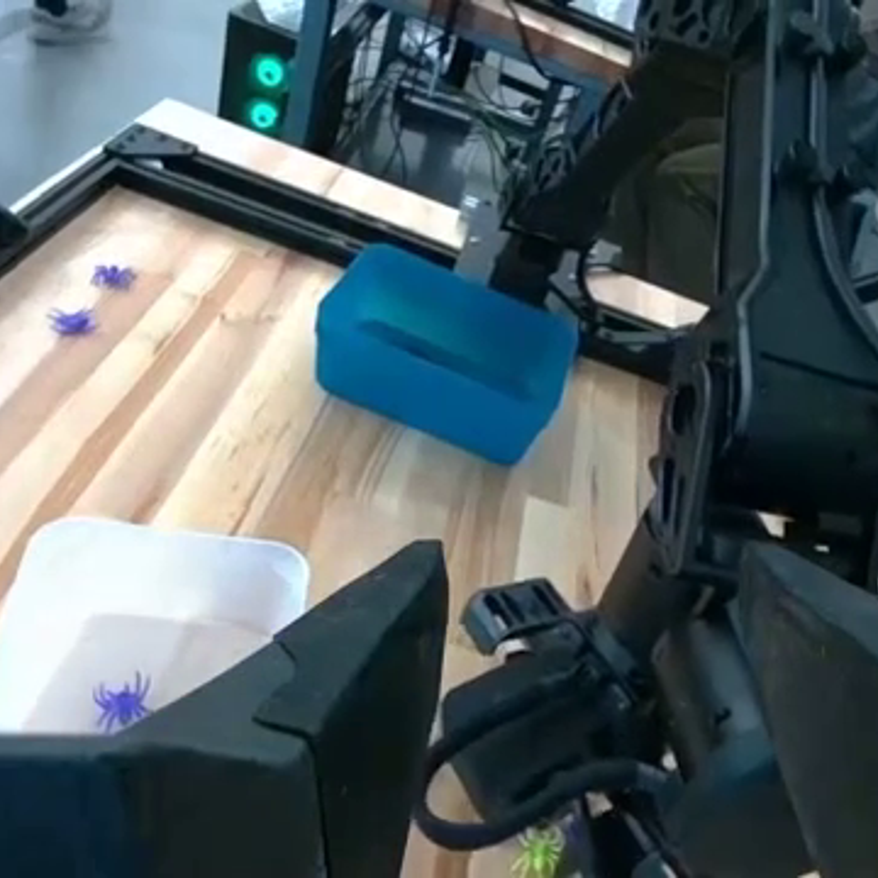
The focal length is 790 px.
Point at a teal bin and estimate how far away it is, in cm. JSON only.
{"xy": [493, 349], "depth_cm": 66.2}
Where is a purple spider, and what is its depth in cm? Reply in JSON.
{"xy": [120, 703], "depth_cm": 38.4}
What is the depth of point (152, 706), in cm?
38.9
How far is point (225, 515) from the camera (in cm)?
48.6
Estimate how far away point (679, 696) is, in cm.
24.7
